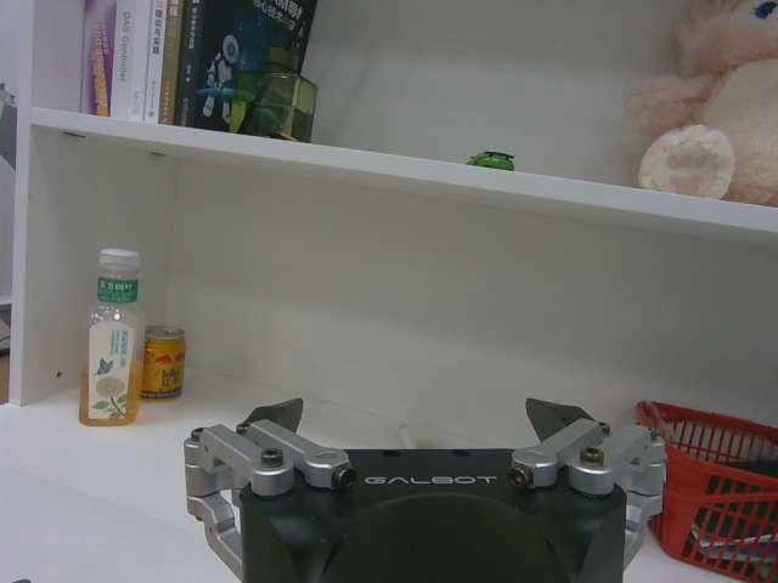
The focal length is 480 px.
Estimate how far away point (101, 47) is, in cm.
54.7
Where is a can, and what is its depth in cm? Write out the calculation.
Location: (162, 360)
Endpoints: (162, 397), (166, 327)
Size in pixels = √((166 − 162)² + (397 − 327)²) = 70 px
True size ≈ 9.4 cm
Depth = focal length × true size / size in pixels = 480 × 9.4 / 70 = 64.5 cm
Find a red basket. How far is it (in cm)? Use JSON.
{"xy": [711, 487], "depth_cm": 44.5}
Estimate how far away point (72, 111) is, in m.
0.56
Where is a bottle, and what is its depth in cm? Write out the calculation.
Location: (111, 341)
Endpoints: (109, 425), (118, 249)
Size in pixels = √((118 − 109)² + (425 − 249)²) = 176 px
True size ≈ 20.5 cm
Depth = focal length × true size / size in pixels = 480 × 20.5 / 176 = 55.9 cm
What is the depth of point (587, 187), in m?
0.38
